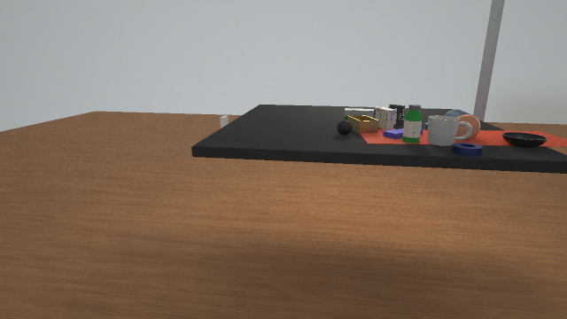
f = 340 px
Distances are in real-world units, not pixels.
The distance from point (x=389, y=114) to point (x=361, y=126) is 11.5cm.
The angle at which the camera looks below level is 16°.
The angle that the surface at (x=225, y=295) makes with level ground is 0°.
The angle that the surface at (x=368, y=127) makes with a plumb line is 0°.
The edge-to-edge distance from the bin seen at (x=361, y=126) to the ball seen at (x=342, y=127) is 3.0cm.
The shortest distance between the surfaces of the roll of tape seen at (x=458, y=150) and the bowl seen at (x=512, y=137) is 12.6cm.
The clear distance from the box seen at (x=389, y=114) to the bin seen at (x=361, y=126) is 3.8cm.
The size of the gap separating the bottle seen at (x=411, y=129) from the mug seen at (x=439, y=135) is 1.6cm.
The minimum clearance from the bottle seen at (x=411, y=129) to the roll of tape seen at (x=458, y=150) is 9.6cm.
